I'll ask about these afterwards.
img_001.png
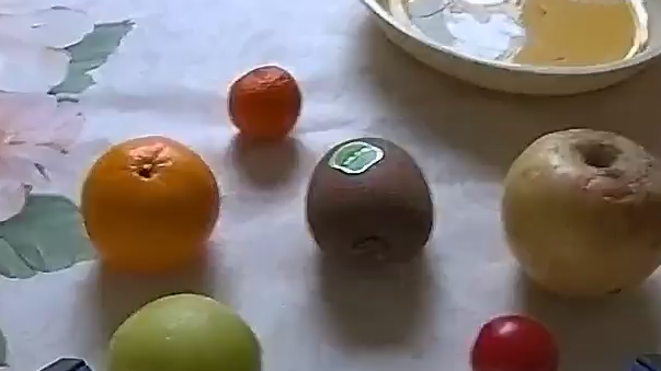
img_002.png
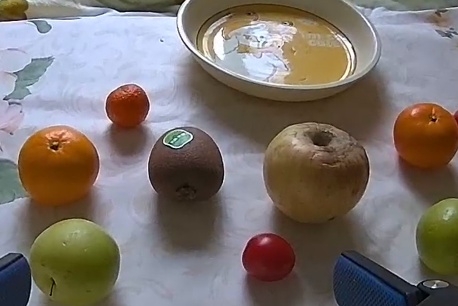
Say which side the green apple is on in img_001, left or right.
left
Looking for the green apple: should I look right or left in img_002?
left
